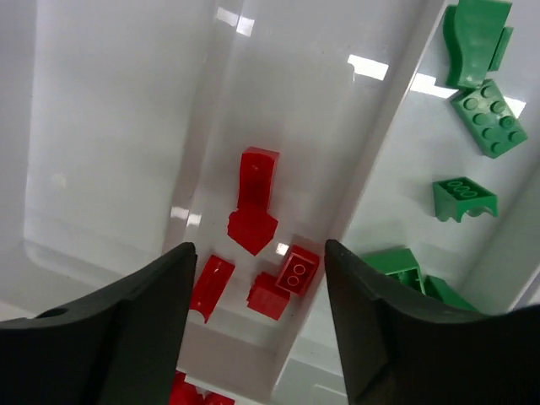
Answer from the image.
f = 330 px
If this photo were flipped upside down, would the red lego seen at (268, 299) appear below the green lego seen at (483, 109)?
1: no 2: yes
1

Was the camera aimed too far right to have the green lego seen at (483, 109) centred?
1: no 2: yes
1

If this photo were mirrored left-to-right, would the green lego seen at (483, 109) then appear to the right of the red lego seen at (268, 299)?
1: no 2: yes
1

